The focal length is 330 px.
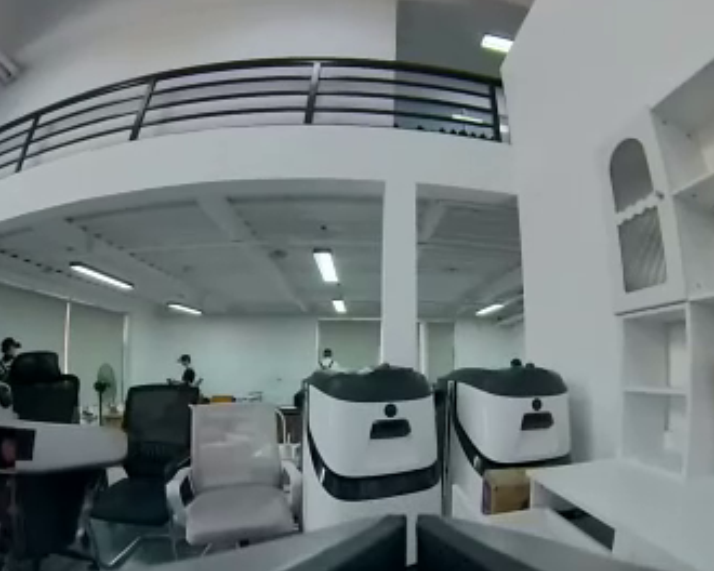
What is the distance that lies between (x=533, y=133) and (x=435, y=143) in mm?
699

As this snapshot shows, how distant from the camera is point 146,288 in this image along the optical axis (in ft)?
16.864

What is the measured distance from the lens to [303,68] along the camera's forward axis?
9.125 ft

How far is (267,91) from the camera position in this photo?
2714mm

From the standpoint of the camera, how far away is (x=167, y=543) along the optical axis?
1512 mm

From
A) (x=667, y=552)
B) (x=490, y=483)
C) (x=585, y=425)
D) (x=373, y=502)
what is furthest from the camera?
(x=585, y=425)

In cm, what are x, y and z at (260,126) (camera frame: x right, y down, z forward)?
(-71.7, -117.5, 239.3)

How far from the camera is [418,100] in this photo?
2.700m

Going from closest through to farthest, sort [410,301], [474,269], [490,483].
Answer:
1. [490,483]
2. [410,301]
3. [474,269]

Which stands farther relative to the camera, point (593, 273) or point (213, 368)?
point (213, 368)

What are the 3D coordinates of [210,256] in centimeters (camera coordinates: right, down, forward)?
(-188.2, -41.3, 423.5)

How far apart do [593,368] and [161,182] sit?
300.1 centimetres

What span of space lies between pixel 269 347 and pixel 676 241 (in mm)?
5570

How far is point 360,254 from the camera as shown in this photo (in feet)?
13.965

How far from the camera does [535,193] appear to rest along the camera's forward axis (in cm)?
200.5

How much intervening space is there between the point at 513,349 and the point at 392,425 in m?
5.538

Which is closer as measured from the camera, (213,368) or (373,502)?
(373,502)

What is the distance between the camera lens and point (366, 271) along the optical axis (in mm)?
4798

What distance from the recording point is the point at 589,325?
1.348 meters

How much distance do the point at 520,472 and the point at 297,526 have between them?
1046 mm

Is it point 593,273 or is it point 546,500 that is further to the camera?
point 593,273

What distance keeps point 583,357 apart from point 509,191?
142.3cm

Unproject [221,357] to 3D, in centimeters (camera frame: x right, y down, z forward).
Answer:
(-236.3, 117.8, 550.1)
